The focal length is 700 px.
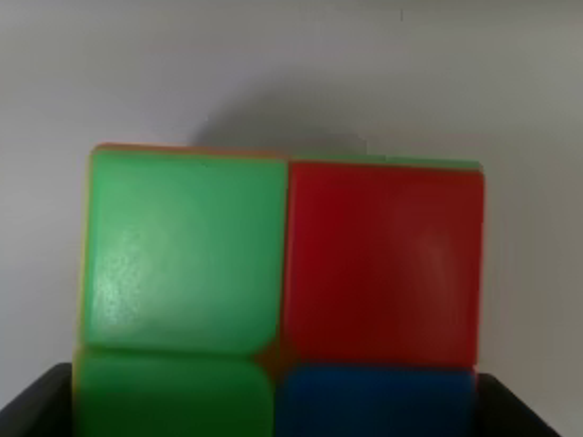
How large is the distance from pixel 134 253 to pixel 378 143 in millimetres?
89

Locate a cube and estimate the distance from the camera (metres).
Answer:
[276, 336], 0.085 metres

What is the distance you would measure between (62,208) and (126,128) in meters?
0.023

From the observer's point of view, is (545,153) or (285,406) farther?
(545,153)

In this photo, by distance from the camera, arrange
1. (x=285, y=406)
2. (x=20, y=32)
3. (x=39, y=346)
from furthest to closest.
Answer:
(x=20, y=32)
(x=39, y=346)
(x=285, y=406)

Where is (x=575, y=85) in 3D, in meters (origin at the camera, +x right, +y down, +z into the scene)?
(0.070, -0.033, 0.172)

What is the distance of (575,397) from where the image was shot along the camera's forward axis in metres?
0.149

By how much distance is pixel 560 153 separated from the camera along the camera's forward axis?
6.53 inches

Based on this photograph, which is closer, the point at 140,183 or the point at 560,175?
the point at 140,183

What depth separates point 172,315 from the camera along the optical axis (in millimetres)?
85

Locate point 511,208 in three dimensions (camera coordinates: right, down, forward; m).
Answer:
(0.050, -0.002, 0.161)

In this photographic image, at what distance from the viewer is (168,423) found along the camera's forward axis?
0.085 m

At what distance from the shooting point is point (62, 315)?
0.466 feet

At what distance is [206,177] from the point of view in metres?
0.086

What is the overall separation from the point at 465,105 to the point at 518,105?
0.52 inches

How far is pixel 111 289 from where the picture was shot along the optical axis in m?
0.085

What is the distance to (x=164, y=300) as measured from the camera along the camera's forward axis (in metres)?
0.085

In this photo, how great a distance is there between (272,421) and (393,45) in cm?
11.1
